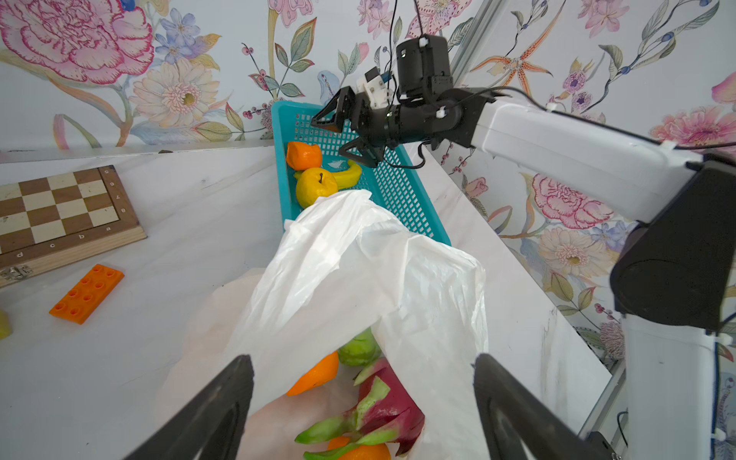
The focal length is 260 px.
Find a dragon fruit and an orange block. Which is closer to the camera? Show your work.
Dragon fruit: pixel (392, 406), depth: about 27.3 cm
Orange block: pixel (86, 292), depth: about 30.9 cm
Depths: 27.3 < 30.9
Answer: dragon fruit
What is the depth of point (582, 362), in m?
0.51
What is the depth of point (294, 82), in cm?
56.1
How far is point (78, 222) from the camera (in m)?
0.33
